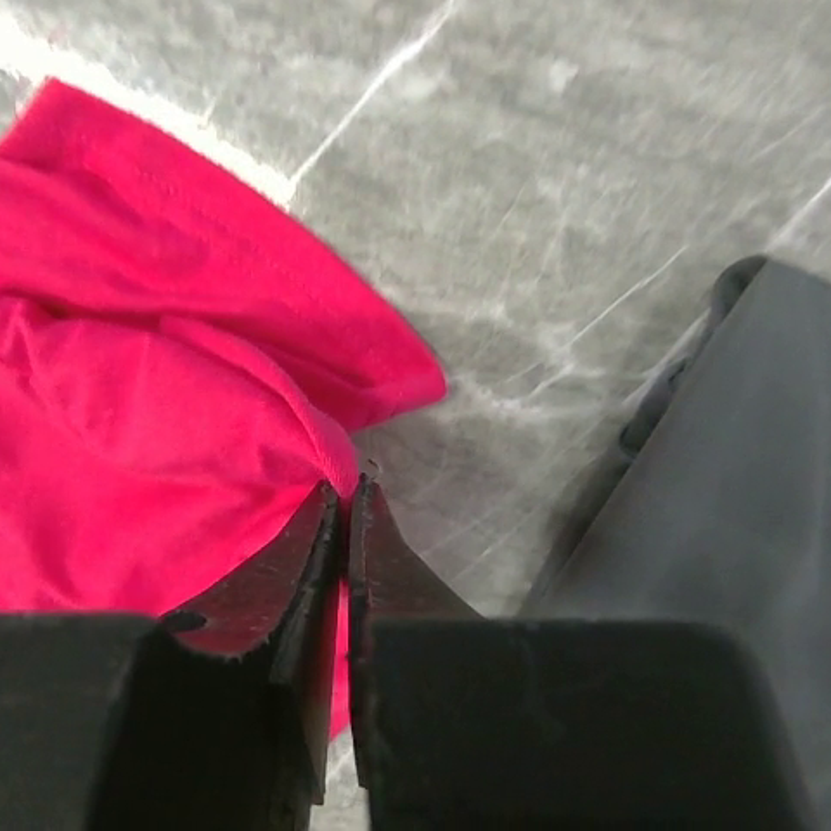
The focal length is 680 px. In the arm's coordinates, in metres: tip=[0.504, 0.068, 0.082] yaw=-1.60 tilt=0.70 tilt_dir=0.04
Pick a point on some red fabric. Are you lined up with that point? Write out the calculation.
Red fabric: pixel (90, 364)
Where the gripper would land if it went straight down: (369, 434)
Offset right in the image: about -0.078 m
Offset up in the image: about 0.024 m
Image right, in the arm's axes = (cos(yaw), sin(yaw)) = (cos(-1.60), sin(-1.60)) = (-0.029, -1.000)
Image up, in the arm's axes = (-sin(yaw), cos(yaw)) = (1.000, -0.029)
Move = offset right * image right + offset up * image up = -0.078 * (-0.029, -1.000) + 0.024 * (1.000, -0.029) = (0.026, 0.077) m
Target = tip + move = (0.504, 0.068) + (0.026, 0.077) = (0.530, 0.145) m
Length of the move = sqrt(0.026^2 + 0.077^2) = 0.081 m
Lined up (within 0.02 m)? 0.081 >= 0.02, so no
